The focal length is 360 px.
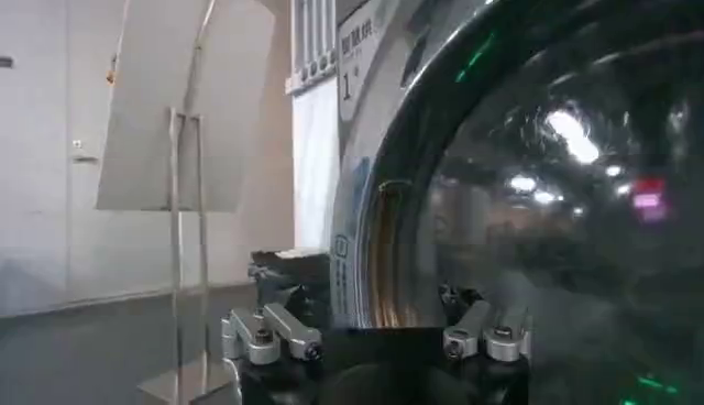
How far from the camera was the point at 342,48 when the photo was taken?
43.6 centimetres

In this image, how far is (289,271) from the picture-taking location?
1.547m

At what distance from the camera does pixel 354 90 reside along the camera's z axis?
423 millimetres

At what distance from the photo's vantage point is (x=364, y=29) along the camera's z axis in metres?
0.406
